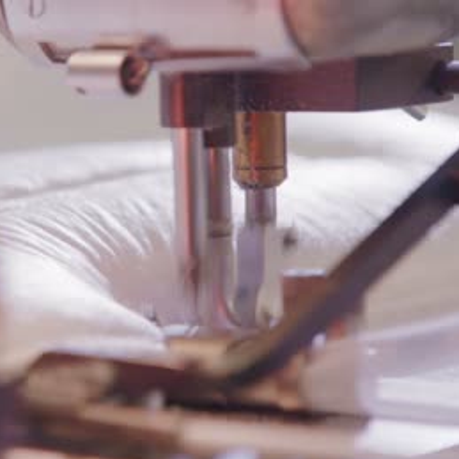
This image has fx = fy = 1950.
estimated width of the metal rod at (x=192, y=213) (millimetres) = 9
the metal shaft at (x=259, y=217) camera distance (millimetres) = 593
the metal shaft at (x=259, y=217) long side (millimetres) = 63
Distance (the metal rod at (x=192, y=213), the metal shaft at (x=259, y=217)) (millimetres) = 31
